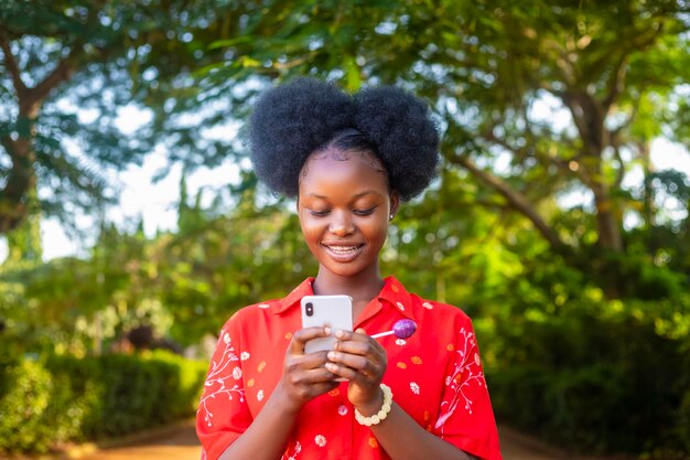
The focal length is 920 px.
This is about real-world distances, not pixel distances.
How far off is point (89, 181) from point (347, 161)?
546 centimetres

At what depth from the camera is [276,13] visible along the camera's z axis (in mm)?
6148

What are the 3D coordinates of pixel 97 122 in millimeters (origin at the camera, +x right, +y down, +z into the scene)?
(-2387, -1031, 8852)

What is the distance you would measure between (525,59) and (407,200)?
24.9ft

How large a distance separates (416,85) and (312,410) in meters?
6.77

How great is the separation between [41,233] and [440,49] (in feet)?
14.5

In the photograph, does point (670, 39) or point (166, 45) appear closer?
point (166, 45)

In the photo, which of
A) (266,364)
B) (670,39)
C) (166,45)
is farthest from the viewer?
(670,39)

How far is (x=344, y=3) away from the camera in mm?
4895

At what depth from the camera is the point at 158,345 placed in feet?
73.6

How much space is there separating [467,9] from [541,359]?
1012 cm

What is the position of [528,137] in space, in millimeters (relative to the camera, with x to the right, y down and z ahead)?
(2020, -1019, 10102)

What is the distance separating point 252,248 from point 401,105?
12405 mm

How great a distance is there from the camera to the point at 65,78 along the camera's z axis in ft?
31.4

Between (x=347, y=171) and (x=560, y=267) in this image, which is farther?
(x=560, y=267)

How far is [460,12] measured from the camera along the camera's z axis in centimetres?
595

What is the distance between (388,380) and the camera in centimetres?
215

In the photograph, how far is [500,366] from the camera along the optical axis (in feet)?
55.0

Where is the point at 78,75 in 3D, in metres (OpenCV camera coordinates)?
(-2.93, -1.70, 10.10)

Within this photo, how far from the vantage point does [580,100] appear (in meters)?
12.1

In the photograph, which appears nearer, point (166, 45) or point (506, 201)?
point (166, 45)

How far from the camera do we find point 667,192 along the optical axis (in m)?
8.23

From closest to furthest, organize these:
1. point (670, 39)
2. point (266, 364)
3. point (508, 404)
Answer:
point (266, 364), point (670, 39), point (508, 404)
